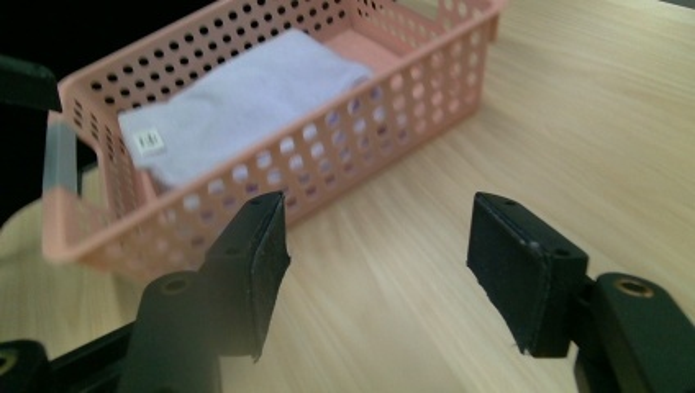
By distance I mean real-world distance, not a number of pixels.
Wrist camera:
- the point at (182, 45) distance from the point at (46, 108): 17.3 cm.
- viewer distance to the point at (215, 66): 35.9 cm.
- the point at (585, 108) depth estimate: 25.4 cm.
- straight-line distance the point at (194, 207) to the point at (585, 108): 27.2 cm.
- 3D dist the point at (545, 113) to the point at (200, 72): 31.5 cm.
